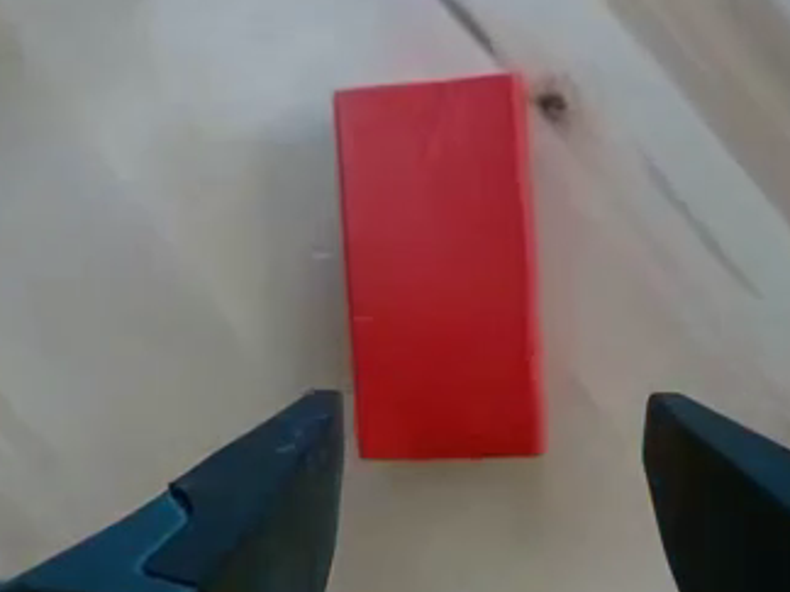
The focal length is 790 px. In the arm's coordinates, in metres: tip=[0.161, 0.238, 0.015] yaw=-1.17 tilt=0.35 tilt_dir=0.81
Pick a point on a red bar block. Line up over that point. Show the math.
Red bar block: pixel (437, 266)
Going straight down, the gripper lands at: (515, 412)
Gap right in the image ≈ -0.012 m
Gap up in the image ≈ 0.023 m
Image right, in the arm's axes = (cos(yaw), sin(yaw)) = (cos(-1.17), sin(-1.17)) = (0.390, -0.921)
Image up, in the arm's axes = (-sin(yaw), cos(yaw)) = (0.921, 0.390)
Move = gap right × image right + gap up × image up = -0.012 × (0.390, -0.921) + 0.023 × (0.921, 0.390) = (0.017, 0.020) m
Target = tip + move = (0.161, 0.238) + (0.017, 0.020) = (0.178, 0.258) m
Distance to move = √(0.017² + 0.020²) = 0.026 m
Lined up before the move (within 0.02 m)? 0.026 ≥ 0.02, so no
